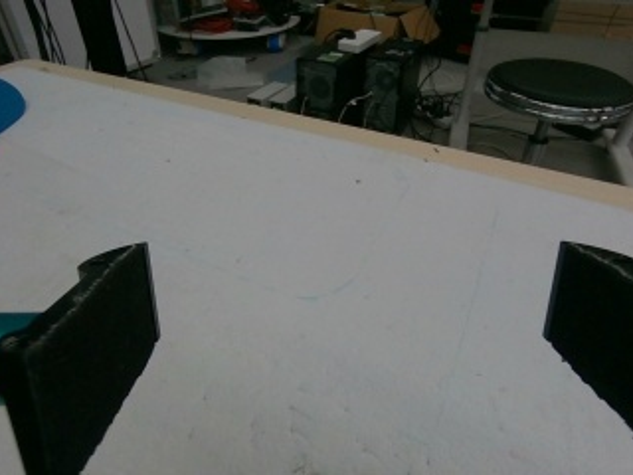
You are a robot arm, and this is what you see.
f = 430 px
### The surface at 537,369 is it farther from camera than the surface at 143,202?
Nope

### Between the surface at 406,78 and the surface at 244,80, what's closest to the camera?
surface at 406,78

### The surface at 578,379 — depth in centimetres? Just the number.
22

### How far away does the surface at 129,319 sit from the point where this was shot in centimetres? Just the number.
8

